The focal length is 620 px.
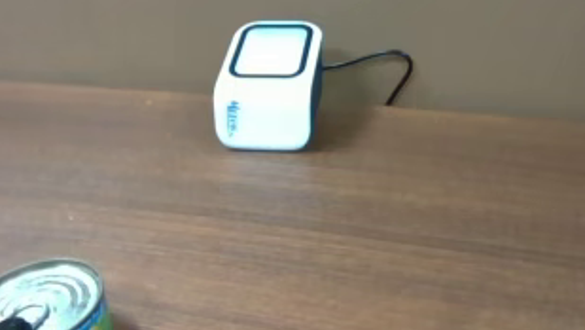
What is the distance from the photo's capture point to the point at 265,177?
524mm

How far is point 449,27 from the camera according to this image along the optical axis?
59.7cm

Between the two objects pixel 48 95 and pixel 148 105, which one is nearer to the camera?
pixel 148 105

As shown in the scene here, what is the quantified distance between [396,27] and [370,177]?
18.6 cm

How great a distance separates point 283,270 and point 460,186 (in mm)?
166

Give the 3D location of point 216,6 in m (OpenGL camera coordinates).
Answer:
(-0.081, 0.172, -0.665)

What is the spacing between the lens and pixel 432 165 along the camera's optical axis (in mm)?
519

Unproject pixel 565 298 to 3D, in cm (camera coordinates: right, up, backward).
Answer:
(16.5, -8.1, -36.5)

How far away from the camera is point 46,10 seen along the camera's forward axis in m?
0.734

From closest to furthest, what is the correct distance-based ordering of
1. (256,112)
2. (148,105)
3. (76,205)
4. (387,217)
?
(387,217) → (76,205) → (256,112) → (148,105)

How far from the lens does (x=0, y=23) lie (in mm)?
763

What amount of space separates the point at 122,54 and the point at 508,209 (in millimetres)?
484

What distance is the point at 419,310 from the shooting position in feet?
1.205

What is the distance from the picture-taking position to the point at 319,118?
0.618 m

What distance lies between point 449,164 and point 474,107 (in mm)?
134

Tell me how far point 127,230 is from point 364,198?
0.590 feet

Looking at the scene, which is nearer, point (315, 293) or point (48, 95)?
point (315, 293)

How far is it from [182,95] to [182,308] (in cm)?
36.0

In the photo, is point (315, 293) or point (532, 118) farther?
point (532, 118)

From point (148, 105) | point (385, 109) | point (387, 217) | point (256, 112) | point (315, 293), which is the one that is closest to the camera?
point (315, 293)

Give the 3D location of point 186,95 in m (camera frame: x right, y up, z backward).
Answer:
(-0.118, 0.079, -0.700)

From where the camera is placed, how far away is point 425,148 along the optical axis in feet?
1.799

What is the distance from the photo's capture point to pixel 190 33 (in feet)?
2.264
